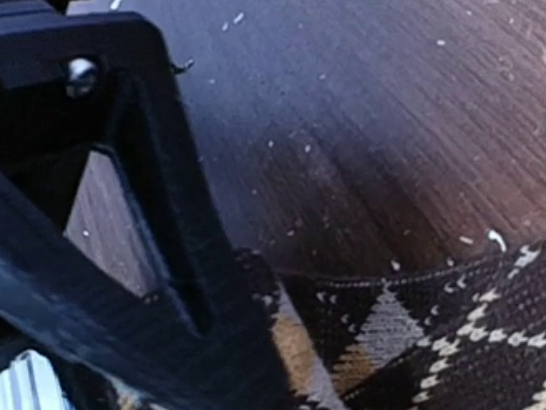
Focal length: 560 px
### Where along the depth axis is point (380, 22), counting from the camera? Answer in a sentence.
Point (380, 22) is at a depth of 138 mm.

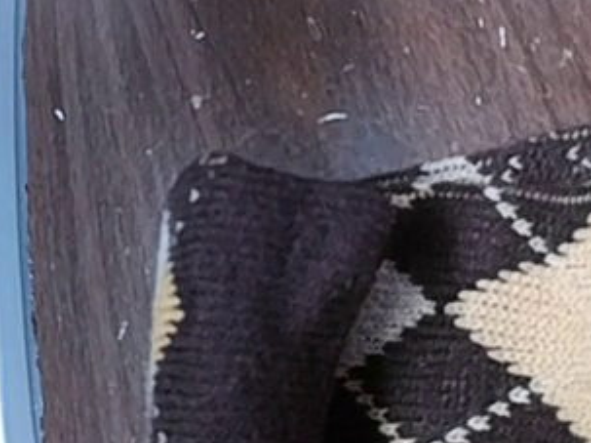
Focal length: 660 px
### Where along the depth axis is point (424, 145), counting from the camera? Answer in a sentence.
Point (424, 145) is at a depth of 108 mm.

